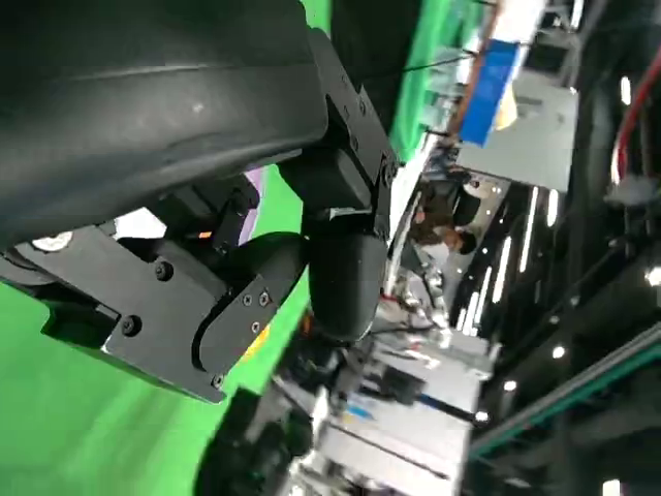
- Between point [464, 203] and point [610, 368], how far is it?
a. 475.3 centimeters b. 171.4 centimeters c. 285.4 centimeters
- b. 171.4 centimeters
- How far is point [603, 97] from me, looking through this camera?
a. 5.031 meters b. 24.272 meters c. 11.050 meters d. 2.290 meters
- a. 5.031 meters
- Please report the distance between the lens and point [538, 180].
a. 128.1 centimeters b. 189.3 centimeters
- a. 128.1 centimeters
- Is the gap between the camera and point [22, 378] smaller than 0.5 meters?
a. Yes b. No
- a. Yes
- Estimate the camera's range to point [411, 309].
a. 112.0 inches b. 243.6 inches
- a. 112.0 inches
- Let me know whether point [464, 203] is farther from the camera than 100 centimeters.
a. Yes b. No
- a. Yes
